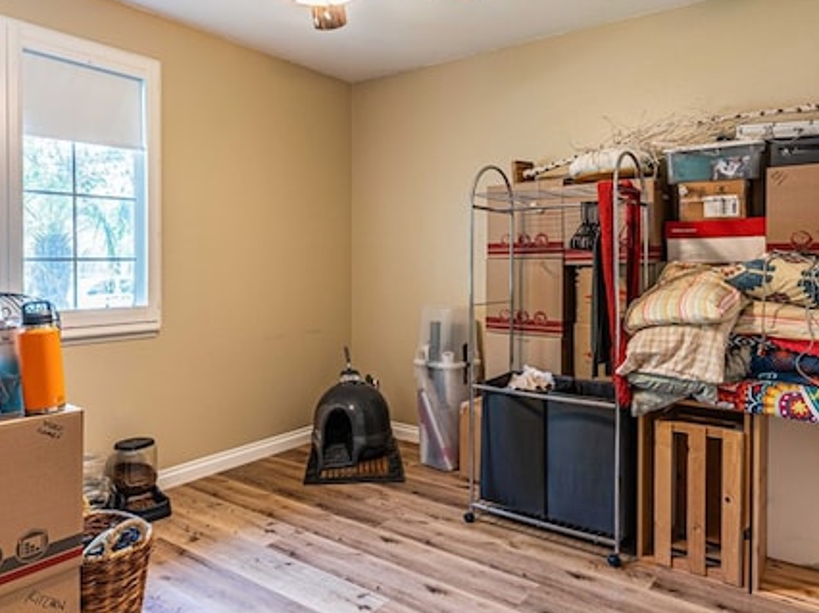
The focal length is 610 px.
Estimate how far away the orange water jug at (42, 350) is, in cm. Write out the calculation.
Edge pixels: (36, 299), (45, 414)
True size ≈ 30.7 cm
Apparent size = √((45 - 36)² + (414 - 299)²) = 115 px
Depth = focal length × true size / apparent size = 610 × 30.7 / 115 = 162.8 cm
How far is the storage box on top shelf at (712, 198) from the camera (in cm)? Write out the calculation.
Edge pixels: (676, 201), (748, 197)
True size ≈ 31.9 cm
Apparent size = √((748 - 676)² + (201 - 197)²) = 72 px
Depth = focal length × true size / apparent size = 610 × 31.9 / 72 = 270.3 cm
